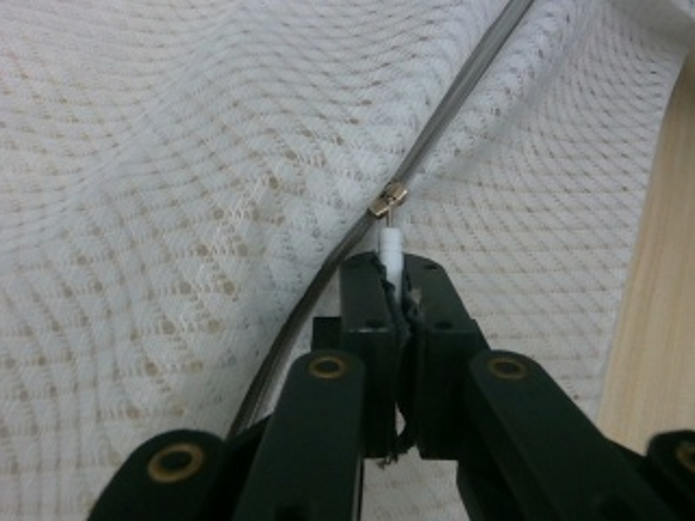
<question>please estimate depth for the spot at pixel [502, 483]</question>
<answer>About 0.06 meters.</answer>
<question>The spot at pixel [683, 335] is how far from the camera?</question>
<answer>Its depth is about 0.17 meters.</answer>
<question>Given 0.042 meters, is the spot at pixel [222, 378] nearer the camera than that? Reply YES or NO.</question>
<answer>NO.</answer>
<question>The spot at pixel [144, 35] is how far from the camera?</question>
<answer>Estimated at 0.16 meters.</answer>
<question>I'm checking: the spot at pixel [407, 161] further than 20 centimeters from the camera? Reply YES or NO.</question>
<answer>NO.</answer>
